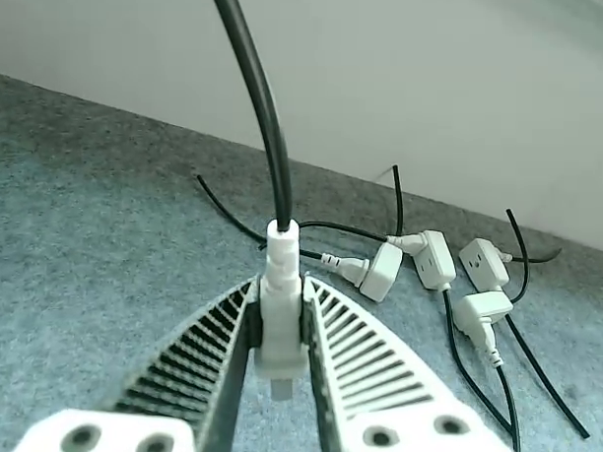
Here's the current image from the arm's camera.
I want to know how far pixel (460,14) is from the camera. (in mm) Pixel (460,14) sits 371 millimeters from the camera.
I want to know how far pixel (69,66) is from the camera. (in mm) Pixel (69,66) sits 381 millimeters from the camera.
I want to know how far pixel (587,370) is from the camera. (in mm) Pixel (587,370) sits 407 millimeters from the camera.
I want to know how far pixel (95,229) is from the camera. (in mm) Pixel (95,229) sits 310 millimeters from the camera.
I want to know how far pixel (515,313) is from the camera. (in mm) Pixel (515,313) sits 425 millimeters from the camera.
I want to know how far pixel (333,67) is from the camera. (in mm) Pixel (333,67) sits 398 millimeters from the camera.
